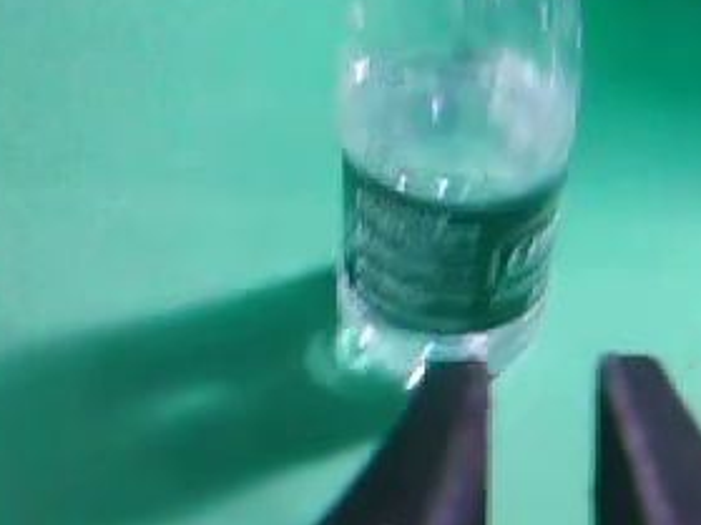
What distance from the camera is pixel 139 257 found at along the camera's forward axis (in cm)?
39.5

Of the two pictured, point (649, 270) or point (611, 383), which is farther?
point (649, 270)

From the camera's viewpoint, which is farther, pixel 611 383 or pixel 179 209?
pixel 179 209

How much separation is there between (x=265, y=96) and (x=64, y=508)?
0.528 feet

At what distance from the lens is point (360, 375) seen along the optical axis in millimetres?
363

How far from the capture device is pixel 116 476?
1.137ft

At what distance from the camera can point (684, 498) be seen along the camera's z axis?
0.09m

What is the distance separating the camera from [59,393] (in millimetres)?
364

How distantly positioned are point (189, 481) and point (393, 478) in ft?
0.84

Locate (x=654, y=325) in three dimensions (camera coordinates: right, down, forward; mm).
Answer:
(92, 20, 370)

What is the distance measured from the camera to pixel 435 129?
0.929 ft

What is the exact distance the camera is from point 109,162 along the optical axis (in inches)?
16.57

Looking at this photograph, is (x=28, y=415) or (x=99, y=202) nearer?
(x=28, y=415)

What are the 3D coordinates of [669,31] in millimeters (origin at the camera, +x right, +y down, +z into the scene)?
(122, -89, 461)

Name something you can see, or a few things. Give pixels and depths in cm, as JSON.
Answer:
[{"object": "bottle", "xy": [458, 94], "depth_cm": 27.7}]

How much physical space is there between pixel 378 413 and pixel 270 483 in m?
0.04

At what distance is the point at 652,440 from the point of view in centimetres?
9.8

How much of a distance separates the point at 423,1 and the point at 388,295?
0.09 metres
